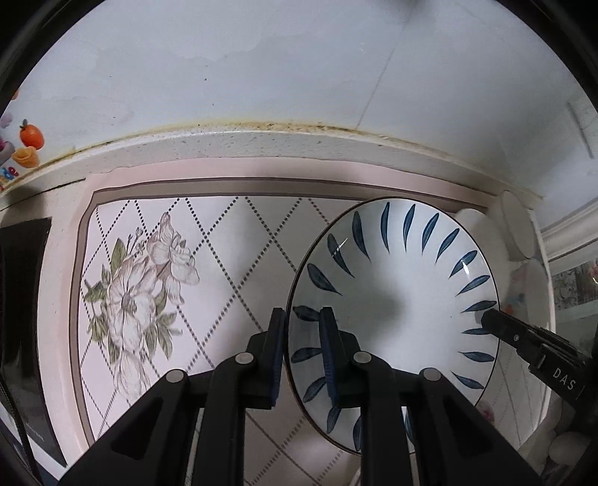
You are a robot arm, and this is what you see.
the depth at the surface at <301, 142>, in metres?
Maybe 0.232 m.
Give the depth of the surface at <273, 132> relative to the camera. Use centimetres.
It's 21.7 cm away.
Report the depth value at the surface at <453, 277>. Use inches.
Maybe 6.2 in.
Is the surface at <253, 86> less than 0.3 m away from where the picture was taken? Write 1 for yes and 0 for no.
1
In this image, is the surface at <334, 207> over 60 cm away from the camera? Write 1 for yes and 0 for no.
0
